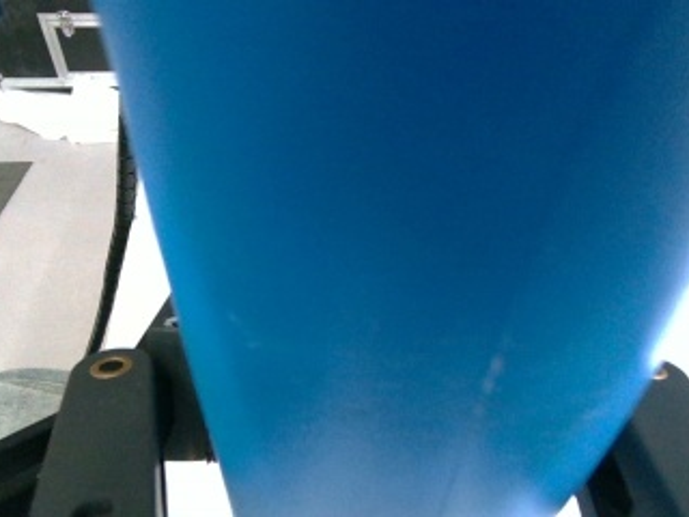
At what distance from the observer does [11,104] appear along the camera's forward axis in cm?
141.4

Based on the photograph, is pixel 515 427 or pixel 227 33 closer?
pixel 227 33

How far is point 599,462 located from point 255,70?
0.235 ft

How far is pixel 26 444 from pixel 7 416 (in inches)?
10.75

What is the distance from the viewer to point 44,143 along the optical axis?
1425 mm

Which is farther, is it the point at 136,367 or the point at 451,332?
the point at 136,367

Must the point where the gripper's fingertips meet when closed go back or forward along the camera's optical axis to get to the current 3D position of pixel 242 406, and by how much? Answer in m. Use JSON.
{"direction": "back", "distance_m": 0.053}

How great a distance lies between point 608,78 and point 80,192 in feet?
4.763

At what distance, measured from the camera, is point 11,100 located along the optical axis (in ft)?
4.644

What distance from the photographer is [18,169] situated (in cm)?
131.2

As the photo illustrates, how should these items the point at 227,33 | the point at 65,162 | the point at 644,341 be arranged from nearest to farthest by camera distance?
the point at 227,33
the point at 644,341
the point at 65,162

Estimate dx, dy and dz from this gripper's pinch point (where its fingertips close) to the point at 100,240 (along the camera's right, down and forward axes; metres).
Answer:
(-0.615, -0.053, 1.016)

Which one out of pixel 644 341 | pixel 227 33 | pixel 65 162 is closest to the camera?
pixel 227 33

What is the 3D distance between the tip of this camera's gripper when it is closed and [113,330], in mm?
156

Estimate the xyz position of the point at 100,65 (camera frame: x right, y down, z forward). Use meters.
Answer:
(-0.766, -0.605, 1.398)

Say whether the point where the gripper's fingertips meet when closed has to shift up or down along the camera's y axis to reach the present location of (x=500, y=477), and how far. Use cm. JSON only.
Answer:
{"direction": "down", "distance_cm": 2.3}

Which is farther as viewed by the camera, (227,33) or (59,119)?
(59,119)

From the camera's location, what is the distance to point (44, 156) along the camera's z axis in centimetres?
137.4

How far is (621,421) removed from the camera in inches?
2.59

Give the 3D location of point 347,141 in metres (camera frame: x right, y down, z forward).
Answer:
(0.000, -0.009, 0.038)

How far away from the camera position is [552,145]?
1.49 inches

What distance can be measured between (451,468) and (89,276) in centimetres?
115.3

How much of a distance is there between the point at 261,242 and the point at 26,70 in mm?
1740

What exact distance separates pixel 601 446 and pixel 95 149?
163.2 centimetres

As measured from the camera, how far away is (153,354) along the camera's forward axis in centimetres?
8.1

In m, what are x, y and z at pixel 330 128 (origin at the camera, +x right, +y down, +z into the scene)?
(-0.001, -0.010, 0.037)

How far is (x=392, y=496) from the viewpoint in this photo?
0.067m
